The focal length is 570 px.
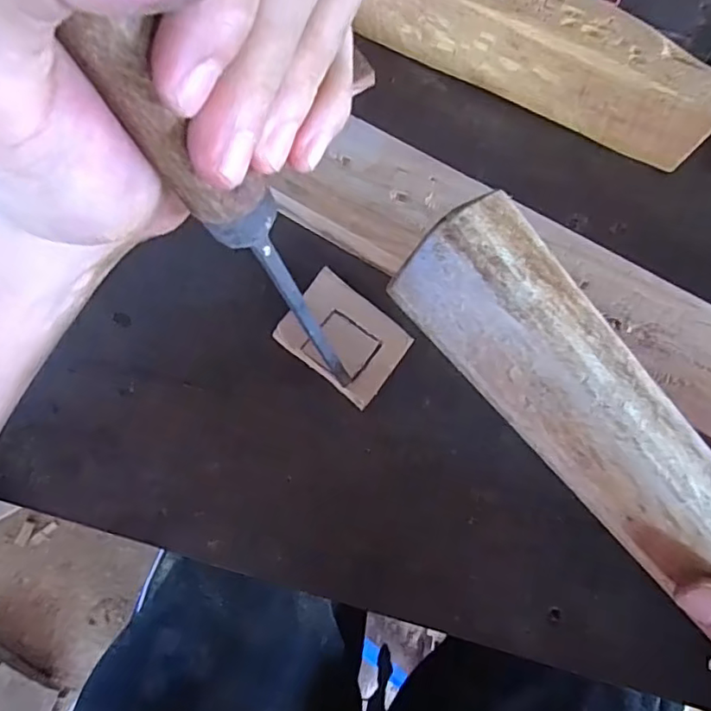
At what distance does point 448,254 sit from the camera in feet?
0.660

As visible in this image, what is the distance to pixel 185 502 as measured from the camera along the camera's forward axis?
0.271 metres

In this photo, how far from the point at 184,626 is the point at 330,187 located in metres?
0.295

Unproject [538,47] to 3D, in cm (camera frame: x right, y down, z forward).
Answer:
(9.1, -15.3, 27.9)

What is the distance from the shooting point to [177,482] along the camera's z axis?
275mm

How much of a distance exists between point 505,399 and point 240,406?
13.3 cm

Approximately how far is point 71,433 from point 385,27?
276 millimetres

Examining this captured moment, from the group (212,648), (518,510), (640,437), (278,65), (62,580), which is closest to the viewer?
(278,65)

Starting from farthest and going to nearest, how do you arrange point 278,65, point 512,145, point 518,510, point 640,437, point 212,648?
point 212,648 → point 512,145 → point 518,510 → point 640,437 → point 278,65

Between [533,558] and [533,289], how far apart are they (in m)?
0.130

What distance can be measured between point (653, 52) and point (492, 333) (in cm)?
17.7

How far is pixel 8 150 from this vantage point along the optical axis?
0.107 metres

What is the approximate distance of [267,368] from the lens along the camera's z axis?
286 millimetres

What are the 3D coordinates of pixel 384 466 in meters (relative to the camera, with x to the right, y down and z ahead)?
(0.014, 0.053, 0.269)

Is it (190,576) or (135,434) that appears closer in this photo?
(135,434)

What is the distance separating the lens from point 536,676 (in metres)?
0.371

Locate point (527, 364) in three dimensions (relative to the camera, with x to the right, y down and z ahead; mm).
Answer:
(62, 3, 202)

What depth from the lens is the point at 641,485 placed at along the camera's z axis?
19.5cm

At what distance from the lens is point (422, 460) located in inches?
10.54

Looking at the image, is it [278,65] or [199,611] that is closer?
[278,65]

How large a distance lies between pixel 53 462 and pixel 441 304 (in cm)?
20.0

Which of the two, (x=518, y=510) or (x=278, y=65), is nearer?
(x=278, y=65)

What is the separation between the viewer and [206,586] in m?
0.383
